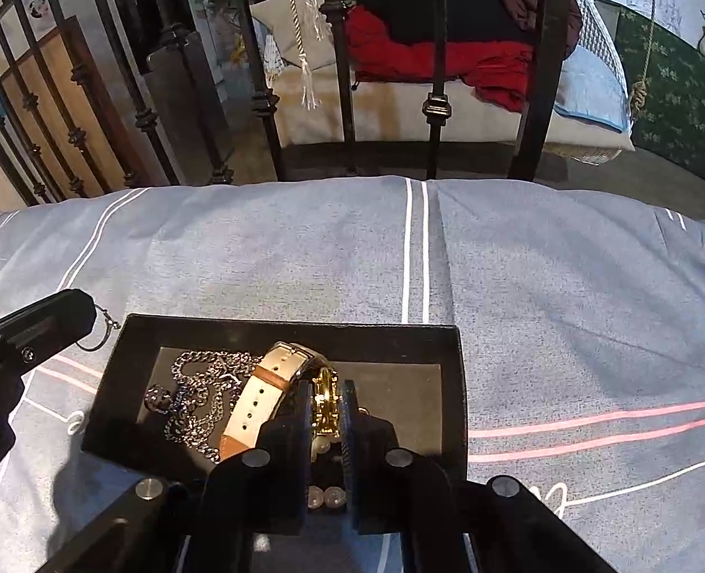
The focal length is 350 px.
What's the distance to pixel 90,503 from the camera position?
14.2 cm
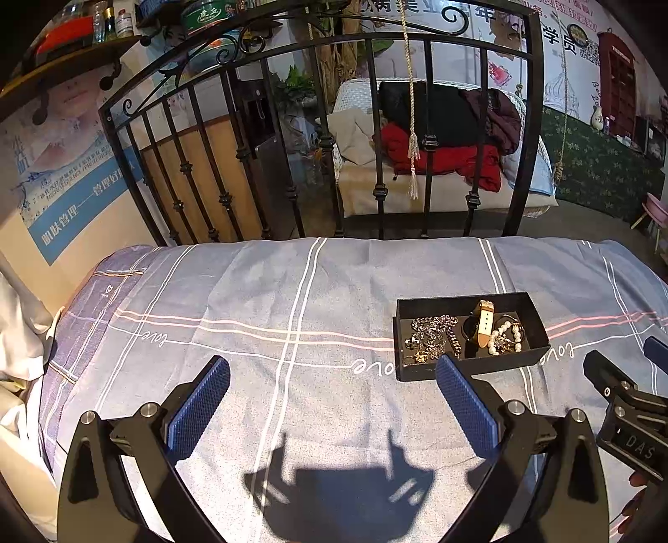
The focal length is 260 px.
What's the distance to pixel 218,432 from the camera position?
23.9 cm
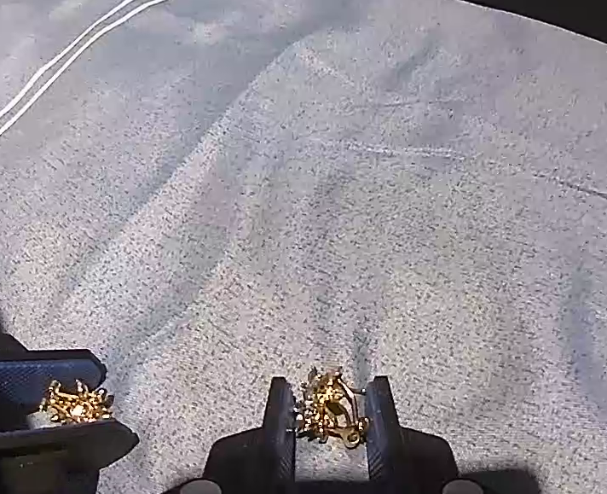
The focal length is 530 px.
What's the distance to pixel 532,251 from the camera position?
14.3 cm
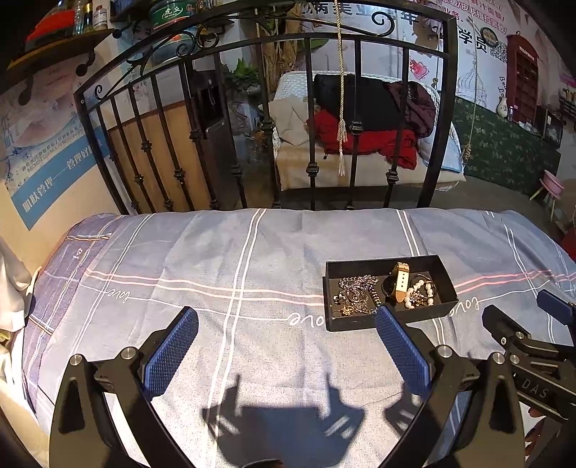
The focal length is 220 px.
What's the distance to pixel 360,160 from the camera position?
100.3 cm
